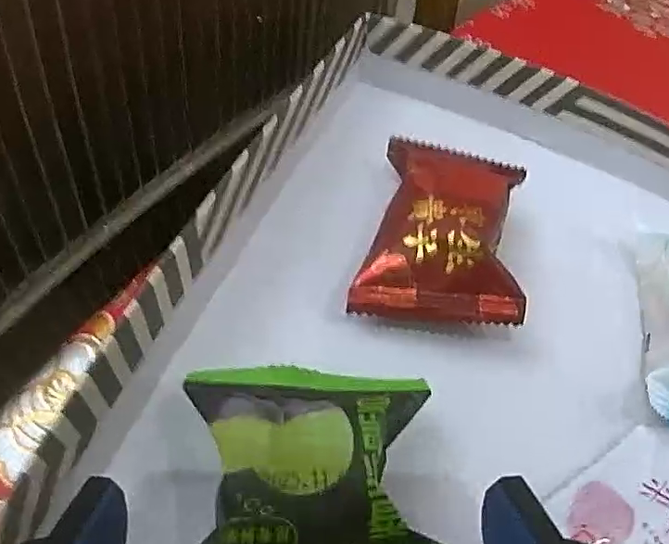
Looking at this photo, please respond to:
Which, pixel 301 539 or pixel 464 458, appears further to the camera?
pixel 464 458

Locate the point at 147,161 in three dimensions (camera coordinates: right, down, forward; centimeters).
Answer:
(-16.2, -10.0, 47.6)

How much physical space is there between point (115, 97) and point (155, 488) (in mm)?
352

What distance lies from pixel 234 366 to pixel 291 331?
0.020 meters

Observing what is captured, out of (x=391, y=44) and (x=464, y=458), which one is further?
(x=391, y=44)

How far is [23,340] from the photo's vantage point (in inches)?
16.58

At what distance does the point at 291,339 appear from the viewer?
0.167 metres

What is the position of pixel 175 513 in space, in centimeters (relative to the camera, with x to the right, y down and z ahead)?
(-4.0, 6.1, 13.1)

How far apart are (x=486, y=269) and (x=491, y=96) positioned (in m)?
0.110

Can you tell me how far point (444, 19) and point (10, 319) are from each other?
0.666 metres

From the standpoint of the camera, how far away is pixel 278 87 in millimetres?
598

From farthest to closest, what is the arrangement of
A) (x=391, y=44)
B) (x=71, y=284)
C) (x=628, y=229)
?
(x=71, y=284)
(x=391, y=44)
(x=628, y=229)

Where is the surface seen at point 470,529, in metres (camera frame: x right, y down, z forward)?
(0.037, 0.067, 0.136)

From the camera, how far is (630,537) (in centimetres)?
12.4

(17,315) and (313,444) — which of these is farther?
(17,315)

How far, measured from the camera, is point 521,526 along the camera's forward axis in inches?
3.67

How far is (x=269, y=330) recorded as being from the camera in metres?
0.169

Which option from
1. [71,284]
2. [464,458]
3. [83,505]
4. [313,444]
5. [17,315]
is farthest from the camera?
[71,284]

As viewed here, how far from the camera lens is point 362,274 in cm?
16.8

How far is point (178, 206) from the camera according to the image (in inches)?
20.89

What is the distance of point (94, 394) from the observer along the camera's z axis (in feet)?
0.392

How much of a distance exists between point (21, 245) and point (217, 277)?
297 millimetres

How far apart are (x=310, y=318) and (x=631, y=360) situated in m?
0.111
